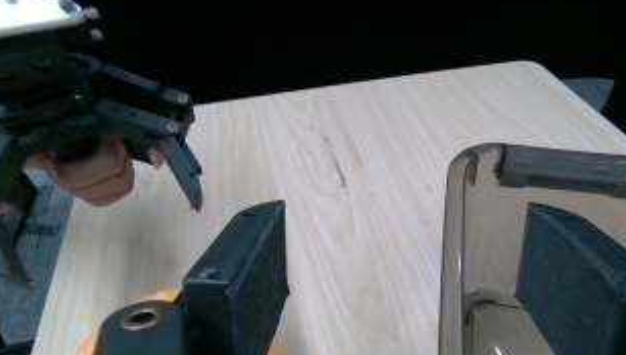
Looking at this photo, is pixel (404, 176) farther from the camera than pixel (162, 129)? (Y/N) Y
Give the depth of pixel (82, 60) relative to the camera. I need it in cm. around 27.3 cm
Do you think pixel (378, 213) or pixel (290, 60) is closer to the camera? pixel (378, 213)
In this picture, how far from the camera is pixel (41, 7), in cm? around 22.9 cm
Camera-to-pixel (372, 315) range, in cm? around 33.5 cm
How far apart, point to point, are pixel (378, 213) and pixel (404, 176), in cm? around 6.0 cm
